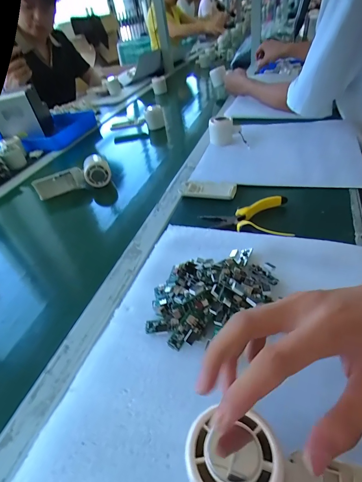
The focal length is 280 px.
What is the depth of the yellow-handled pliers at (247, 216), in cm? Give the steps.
Edge pixels: (200, 217), (294, 236)
Real span across the line of sight ~ 15.0 cm
Apparent span = sqrt((294 - 200)**2 + (236 - 217)**2) = 96 px
Depth = focal length * real span / apparent span = 280 * 15.0 / 96 = 43.8 cm
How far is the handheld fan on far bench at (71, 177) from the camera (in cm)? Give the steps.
Edge pixels: (39, 197), (109, 165)
Real span across the line of sight ~ 16.9 cm
Apparent span = sqrt((109 - 39)**2 + (197 - 165)**2) = 77 px
Depth = focal length * real span / apparent span = 280 * 16.9 / 77 = 61.5 cm
